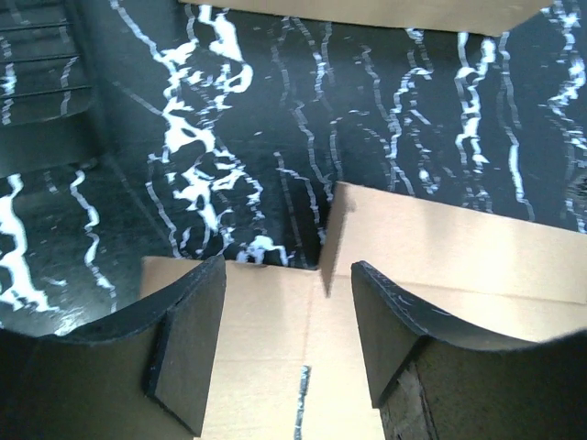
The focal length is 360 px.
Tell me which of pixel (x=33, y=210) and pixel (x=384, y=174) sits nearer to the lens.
pixel (x=33, y=210)
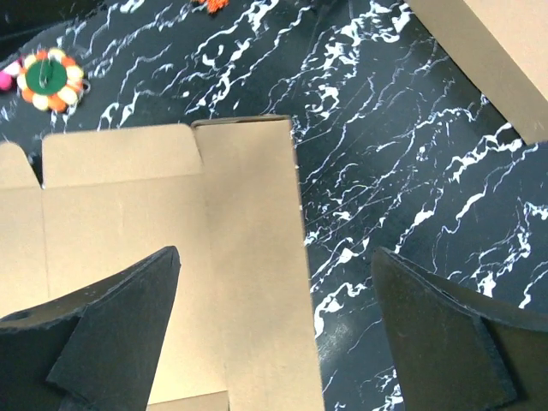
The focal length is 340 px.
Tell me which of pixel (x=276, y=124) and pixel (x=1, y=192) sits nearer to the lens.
pixel (x=276, y=124)
